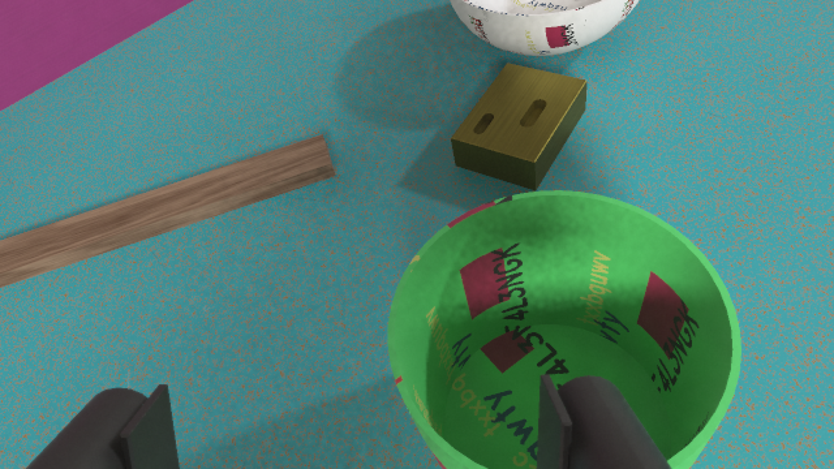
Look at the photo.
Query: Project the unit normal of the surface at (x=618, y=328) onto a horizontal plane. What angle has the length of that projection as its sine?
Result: 86 deg
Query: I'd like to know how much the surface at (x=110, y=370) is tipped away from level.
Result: 0 deg
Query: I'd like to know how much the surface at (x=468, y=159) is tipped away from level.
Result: 90 deg
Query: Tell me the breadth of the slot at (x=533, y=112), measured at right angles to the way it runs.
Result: 0.7 centimeters
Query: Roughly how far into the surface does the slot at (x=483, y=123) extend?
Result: 0.4 centimeters
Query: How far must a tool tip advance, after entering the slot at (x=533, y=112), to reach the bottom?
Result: 0.6 centimeters
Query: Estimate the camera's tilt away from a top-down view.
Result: 39 deg
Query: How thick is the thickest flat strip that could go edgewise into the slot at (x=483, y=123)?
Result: 0.6 centimeters
